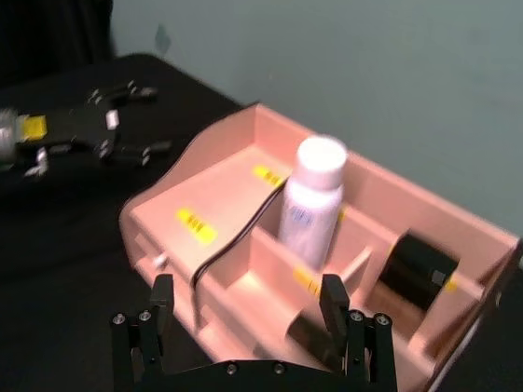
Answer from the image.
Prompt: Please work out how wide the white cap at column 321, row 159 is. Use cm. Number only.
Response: 3.1

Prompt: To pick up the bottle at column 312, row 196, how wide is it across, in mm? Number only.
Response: 43

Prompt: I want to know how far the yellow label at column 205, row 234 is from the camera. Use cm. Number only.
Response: 33.7

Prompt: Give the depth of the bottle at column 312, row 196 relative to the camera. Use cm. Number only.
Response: 26.3

